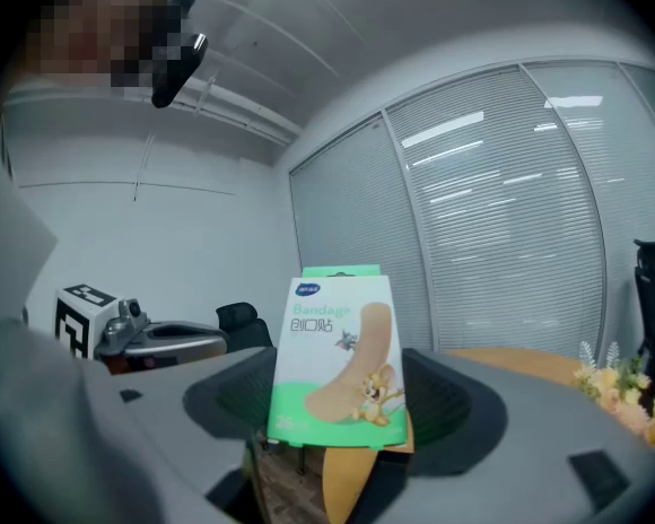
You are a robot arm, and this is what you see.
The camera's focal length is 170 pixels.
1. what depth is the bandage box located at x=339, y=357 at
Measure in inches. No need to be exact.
3 inches
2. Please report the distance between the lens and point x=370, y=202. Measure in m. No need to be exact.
1.12 meters
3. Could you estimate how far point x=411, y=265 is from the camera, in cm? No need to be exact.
97 centimeters
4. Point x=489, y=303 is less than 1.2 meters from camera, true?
Yes
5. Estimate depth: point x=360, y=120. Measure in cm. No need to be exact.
106 centimeters
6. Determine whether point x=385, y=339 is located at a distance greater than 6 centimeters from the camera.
Yes
